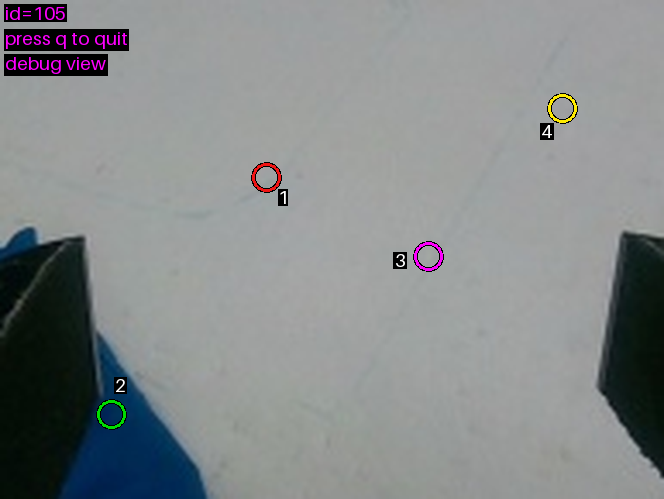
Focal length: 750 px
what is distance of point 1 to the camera 287 mm
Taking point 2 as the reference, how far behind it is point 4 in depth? 83 mm
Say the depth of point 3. 246 mm
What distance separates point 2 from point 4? 197 mm
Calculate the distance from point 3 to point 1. 76 mm
